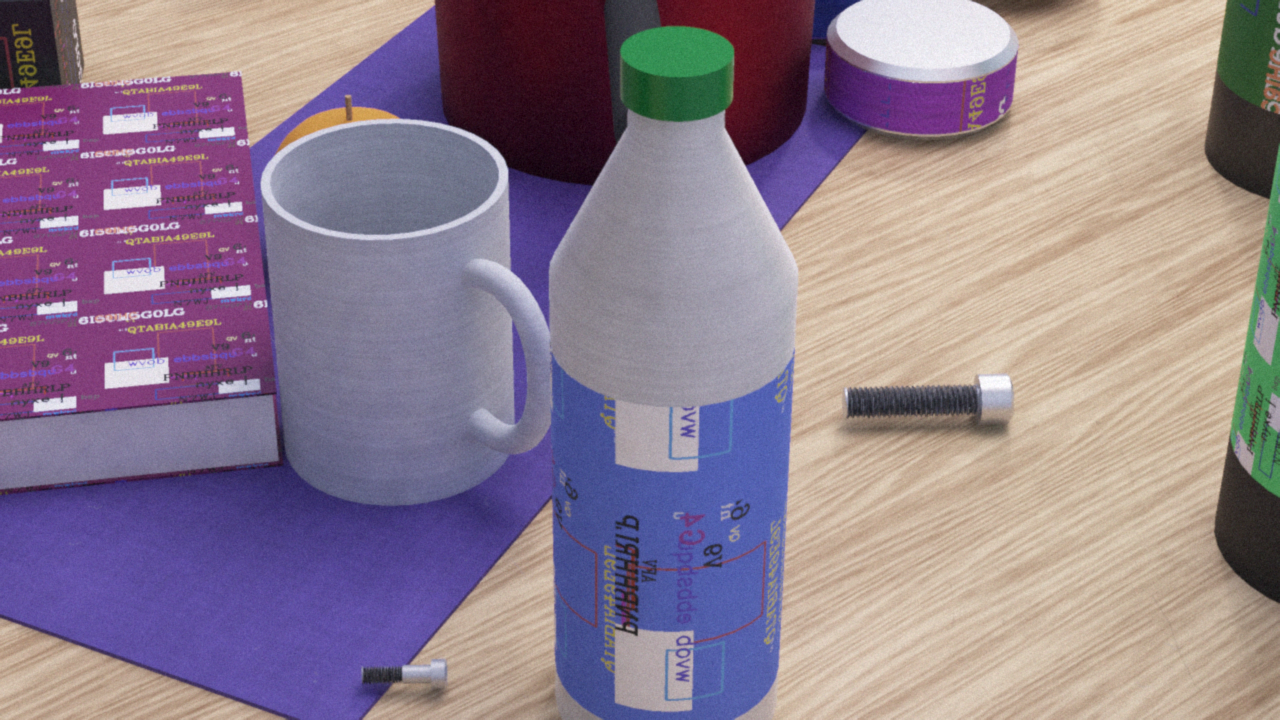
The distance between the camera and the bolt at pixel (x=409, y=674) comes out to 754 millimeters.
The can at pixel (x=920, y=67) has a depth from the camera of 1043 millimeters.
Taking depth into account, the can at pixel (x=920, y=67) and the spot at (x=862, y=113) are 35 millimeters apart.
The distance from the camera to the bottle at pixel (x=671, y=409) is 657 millimeters.
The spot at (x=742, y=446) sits 671 millimeters from the camera.
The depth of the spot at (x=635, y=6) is 938 millimeters.
